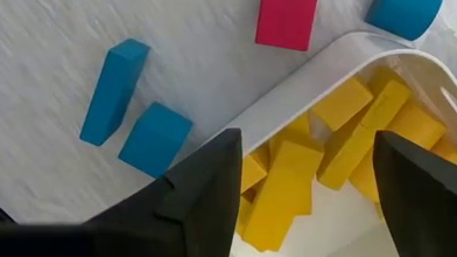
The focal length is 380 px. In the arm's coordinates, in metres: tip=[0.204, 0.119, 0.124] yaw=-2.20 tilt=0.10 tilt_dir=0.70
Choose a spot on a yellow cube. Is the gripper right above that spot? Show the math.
Yellow cube: at (347, 99)
Spot straight below the gripper: (313, 84)
Gap right in the picture: about 0.019 m
Gap up in the picture: about -0.022 m
Picture right, in the arm's axes = (cos(yaw), sin(yaw)) = (cos(-2.20), sin(-2.20)) = (-0.589, -0.808)
Picture up, in the arm's axes = (-sin(yaw), cos(yaw)) = (0.808, -0.589)
Move = gap right * picture right + gap up * picture up = 0.019 * (-0.589, -0.808) + (-0.022) * (0.808, -0.589) = (-0.029, -0.002) m
New position = tip + move = (0.204, 0.119) + (-0.029, -0.002) = (0.175, 0.117) m
Distance to move = sqrt((-0.029)^2 + (-0.002)^2) = 0.029 m
Lined up (within 0.02 m)? 0.029 >= 0.02, so no
